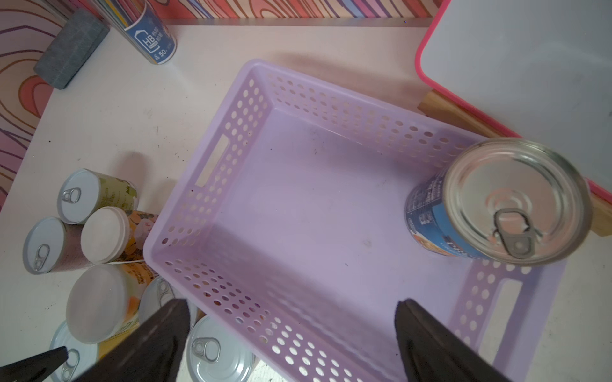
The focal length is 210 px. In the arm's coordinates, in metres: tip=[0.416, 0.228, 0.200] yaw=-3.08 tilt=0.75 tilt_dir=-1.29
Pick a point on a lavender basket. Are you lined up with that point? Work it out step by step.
Lavender basket: pixel (298, 215)
Spot straight below the gripper: (325, 273)
Gap right in the picture ≈ -0.035 m
Gap up in the picture ≈ 0.069 m
Picture right, in the arm's axes = (cos(yaw), sin(yaw)) = (cos(-3.08), sin(-3.08)) = (-0.998, -0.062)
Picture up, in the arm's axes = (-sin(yaw), cos(yaw)) = (0.062, -0.998)
Move = gap right × picture right + gap up × picture up = -0.035 × (-0.998, -0.062) + 0.069 × (0.062, -0.998) = (0.039, -0.067) m
New position = tip + move = (0.416, 0.228) + (0.039, -0.067) = (0.455, 0.161) m
Length of the move = √(0.039² + (-0.067)²) = 0.078 m
Lined up (within 0.02 m)? 0.078 ≥ 0.02, so no
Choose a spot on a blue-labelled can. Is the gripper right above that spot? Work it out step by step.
Blue-labelled can: pixel (510, 201)
Spot straight below the gripper: (325, 273)
Gap right in the picture ≈ 0.142 m
Gap up in the picture ≈ 0.058 m
Picture right, in the arm's axes = (cos(yaw), sin(yaw)) = (cos(-3.08), sin(-3.08)) = (-0.998, -0.062)
Picture up, in the arm's axes = (-sin(yaw), cos(yaw)) = (0.062, -0.998)
Move = gap right × picture right + gap up × picture up = 0.142 × (-0.998, -0.062) + 0.058 × (0.062, -0.998) = (-0.138, -0.067) m
New position = tip + move = (0.416, 0.228) + (-0.138, -0.067) = (0.278, 0.161) m
Length of the move = √((-0.138)² + (-0.067)²) = 0.153 m
Lined up (within 0.02 m)? 0.153 ≥ 0.02, so no
